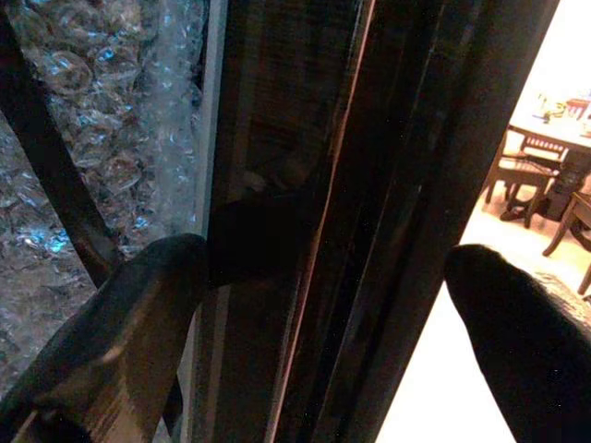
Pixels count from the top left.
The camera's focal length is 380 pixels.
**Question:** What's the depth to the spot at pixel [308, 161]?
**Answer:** It's 8.5cm away.

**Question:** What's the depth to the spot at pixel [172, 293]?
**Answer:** It's 7.4cm away.

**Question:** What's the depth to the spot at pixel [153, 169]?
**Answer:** It's 10.0cm away.

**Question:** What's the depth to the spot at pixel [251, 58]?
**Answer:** It's 7.6cm away.

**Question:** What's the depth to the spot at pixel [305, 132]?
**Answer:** It's 8.2cm away.

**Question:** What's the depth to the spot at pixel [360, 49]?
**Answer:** It's 7.6cm away.

